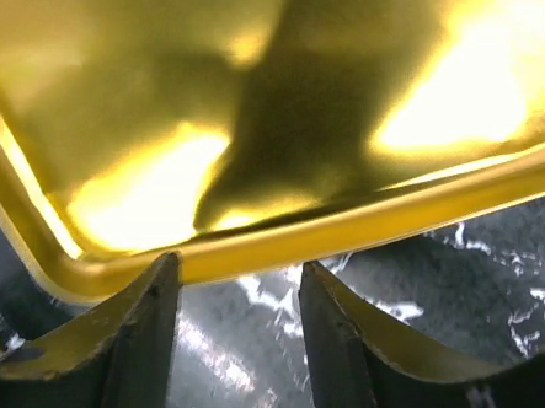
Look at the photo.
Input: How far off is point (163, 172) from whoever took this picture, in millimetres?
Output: Approximately 150 millimetres
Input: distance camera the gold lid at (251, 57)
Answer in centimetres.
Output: Approximately 13 centimetres
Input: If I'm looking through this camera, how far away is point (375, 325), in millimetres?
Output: Approximately 92 millimetres
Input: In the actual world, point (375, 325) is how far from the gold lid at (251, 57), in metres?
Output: Approximately 0.08 metres
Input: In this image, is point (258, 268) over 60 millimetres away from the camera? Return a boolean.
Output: True
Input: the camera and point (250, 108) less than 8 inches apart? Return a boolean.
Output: True
